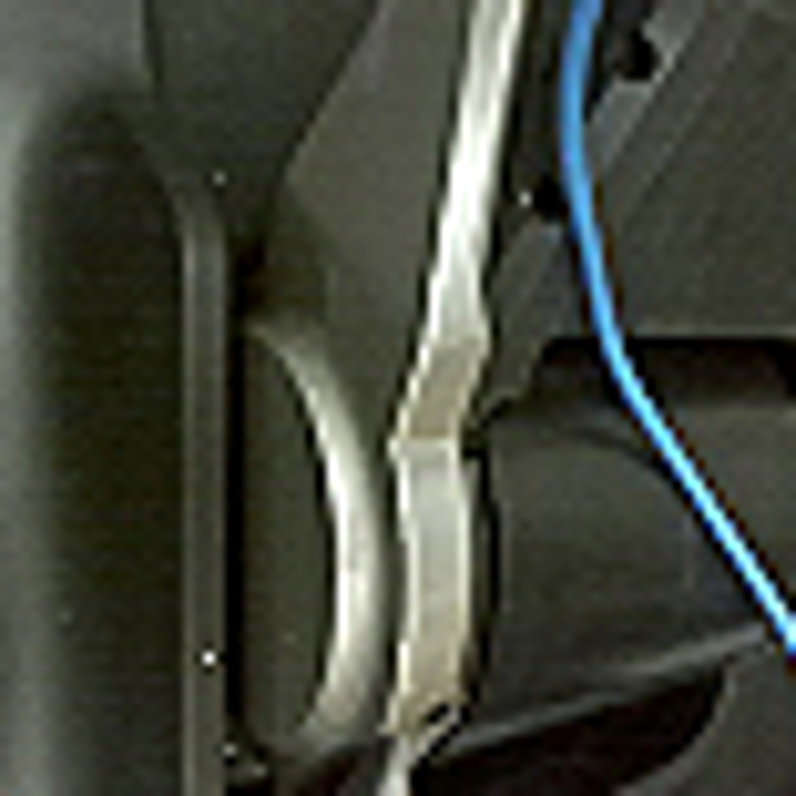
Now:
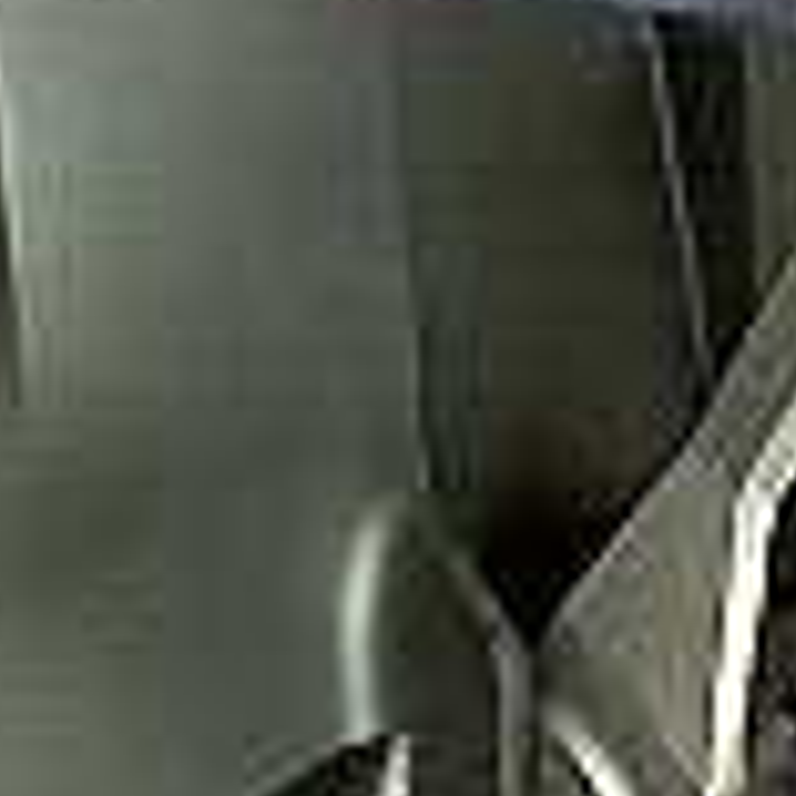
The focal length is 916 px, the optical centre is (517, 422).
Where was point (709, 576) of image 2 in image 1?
[442, 52]
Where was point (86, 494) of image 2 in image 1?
out of view
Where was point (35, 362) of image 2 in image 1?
out of view
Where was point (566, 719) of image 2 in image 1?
[281, 329]
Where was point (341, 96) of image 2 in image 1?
out of view
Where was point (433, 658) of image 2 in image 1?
[109, 246]
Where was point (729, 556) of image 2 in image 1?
[466, 15]
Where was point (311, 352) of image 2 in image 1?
out of view
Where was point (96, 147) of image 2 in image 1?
out of view
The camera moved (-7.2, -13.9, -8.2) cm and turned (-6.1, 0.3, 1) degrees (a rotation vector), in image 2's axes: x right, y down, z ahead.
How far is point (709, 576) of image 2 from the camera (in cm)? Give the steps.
Match in image 1: (442, 52)
Lens distortion: small
Corrected for the turn = (442, 52) rotated by (6.1, -0.3, -1) degrees = (426, -66)
Shift in y = -66 - 576 = -642 px
Pixels from centre = -66 - 422 = -488 px
Depth = (focal length × move down - pixels from centre × move ahead) / shift = (916 × (-13.9) - (-488) × (-8.2)) / (-642) = (-12732.4 - 4001.6) / (-642) = -16734 / (-642) = 26.1 cm
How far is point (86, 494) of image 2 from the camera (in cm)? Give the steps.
Match in image 1: out of view, so can't triangulate
Depth by eye ≈ 24.7 cm
